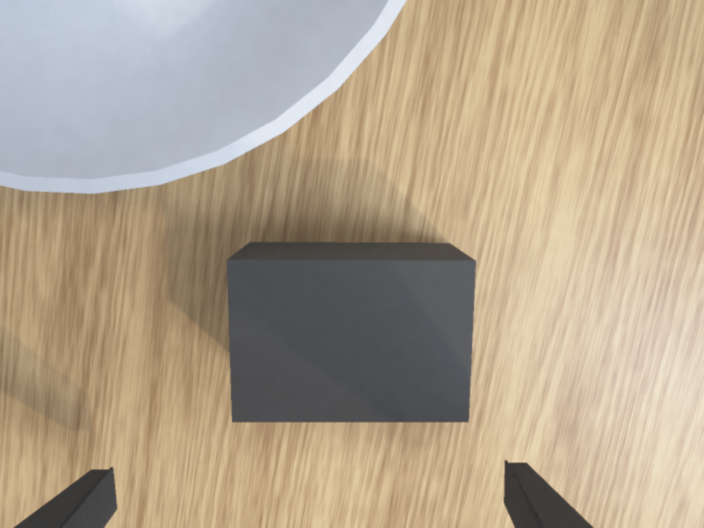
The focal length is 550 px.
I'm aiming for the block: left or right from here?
Right
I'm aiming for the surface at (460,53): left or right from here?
Right
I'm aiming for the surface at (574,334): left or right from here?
Right
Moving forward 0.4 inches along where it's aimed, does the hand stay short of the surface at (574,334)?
Yes
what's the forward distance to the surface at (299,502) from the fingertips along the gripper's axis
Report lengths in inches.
0.8 inches
